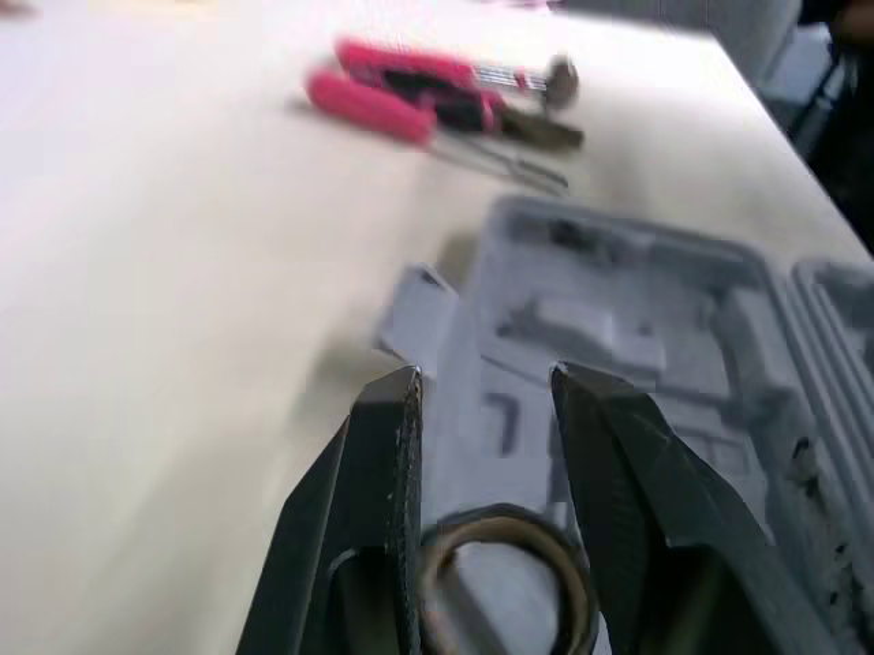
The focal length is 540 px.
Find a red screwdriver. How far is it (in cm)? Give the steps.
Pixel: (372, 108)
Edge pixels: (308, 85), (562, 176)
Size in the image = √((562 − 308)² + (176 − 85)²) = 270 px
Physical size ≈ 17.0 cm
Depth = focal length × physical size ÷ size in the image = 540 × 17.0 ÷ 270 = 34.0 cm
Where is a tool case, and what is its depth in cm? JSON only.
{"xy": [754, 360], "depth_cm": 18.7}
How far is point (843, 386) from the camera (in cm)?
17.4
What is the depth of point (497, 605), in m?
0.12
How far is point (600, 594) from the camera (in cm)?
7.7
